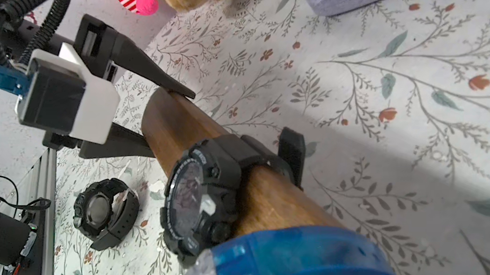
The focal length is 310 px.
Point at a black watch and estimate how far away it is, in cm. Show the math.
Position in the image: (100, 217)
Opposite edges: (84, 191), (126, 234)
Size in the image = √((126 - 84)² + (234 - 191)²) = 60 px
True size ≈ 7.0 cm
Depth = focal length × true size / size in the image = 310 × 7.0 / 60 = 36.2 cm
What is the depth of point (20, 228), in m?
0.480
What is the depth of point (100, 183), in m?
0.377
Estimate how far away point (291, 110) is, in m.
0.292
